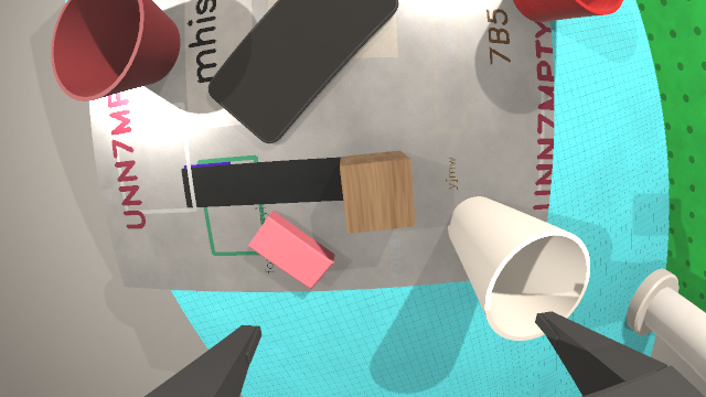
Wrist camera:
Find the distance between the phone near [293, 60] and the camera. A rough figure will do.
Around 229 millimetres.
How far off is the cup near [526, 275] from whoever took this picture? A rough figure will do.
Around 219 millimetres.
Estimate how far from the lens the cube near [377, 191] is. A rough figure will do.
Around 217 millimetres.
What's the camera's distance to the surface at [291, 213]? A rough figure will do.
Around 268 millimetres.
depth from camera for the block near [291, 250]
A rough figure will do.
Around 255 millimetres.
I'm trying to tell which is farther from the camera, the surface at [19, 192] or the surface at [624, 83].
The surface at [19, 192].
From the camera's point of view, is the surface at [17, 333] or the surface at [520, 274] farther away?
The surface at [17, 333].
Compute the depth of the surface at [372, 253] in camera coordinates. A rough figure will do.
Around 278 millimetres.
